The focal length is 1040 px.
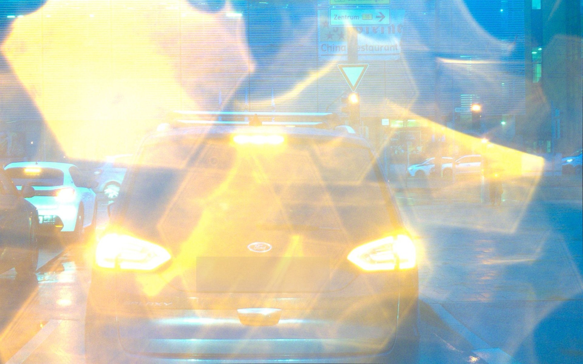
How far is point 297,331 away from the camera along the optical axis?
505 centimetres

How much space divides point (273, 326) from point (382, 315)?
53 cm

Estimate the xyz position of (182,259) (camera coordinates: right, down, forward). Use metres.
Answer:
(-0.53, 0.40, 5.18)

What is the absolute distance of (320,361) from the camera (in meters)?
5.09

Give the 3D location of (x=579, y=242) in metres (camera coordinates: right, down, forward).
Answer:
(4.55, 1.00, 16.34)

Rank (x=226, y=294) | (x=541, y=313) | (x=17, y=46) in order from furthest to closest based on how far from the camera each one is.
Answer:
(x=17, y=46) → (x=541, y=313) → (x=226, y=294)

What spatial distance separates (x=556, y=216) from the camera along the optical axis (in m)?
22.5

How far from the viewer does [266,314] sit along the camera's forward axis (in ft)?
16.6

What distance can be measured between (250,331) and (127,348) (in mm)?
612

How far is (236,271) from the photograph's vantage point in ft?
16.7

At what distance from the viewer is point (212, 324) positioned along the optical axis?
504 centimetres

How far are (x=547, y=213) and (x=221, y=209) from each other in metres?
19.8

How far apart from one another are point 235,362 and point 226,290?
0.35 meters

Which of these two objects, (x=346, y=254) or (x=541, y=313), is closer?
(x=346, y=254)

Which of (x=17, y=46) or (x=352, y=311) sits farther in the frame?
(x=17, y=46)

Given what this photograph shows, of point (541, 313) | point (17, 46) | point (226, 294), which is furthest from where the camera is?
point (17, 46)

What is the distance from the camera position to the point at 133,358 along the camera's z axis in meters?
5.09

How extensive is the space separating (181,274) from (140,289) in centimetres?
22

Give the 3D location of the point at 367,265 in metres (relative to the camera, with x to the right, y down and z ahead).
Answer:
(0.39, 0.43, 5.17)

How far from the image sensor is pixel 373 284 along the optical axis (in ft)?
16.8

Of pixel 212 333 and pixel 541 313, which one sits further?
pixel 541 313

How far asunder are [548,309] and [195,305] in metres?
6.10

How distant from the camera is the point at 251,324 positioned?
5.05m
